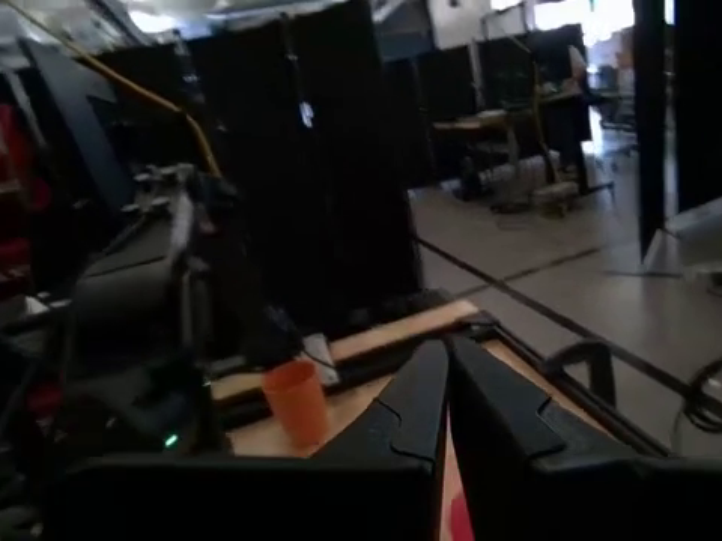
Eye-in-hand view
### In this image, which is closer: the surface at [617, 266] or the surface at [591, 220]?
Of the surface at [617, 266] and the surface at [591, 220], the shallower in depth is the surface at [617, 266].

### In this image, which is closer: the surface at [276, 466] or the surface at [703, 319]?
Weighing the surface at [276, 466] against the surface at [703, 319] for camera distance, the nearer is the surface at [276, 466].

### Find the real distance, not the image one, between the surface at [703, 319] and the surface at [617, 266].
The surface at [703, 319] and the surface at [617, 266] sit about 2.1 feet from each other.

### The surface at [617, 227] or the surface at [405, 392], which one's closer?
Looking at the surface at [405, 392] and the surface at [617, 227], the camera sits closer to the surface at [405, 392].

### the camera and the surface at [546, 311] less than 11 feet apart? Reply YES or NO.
YES

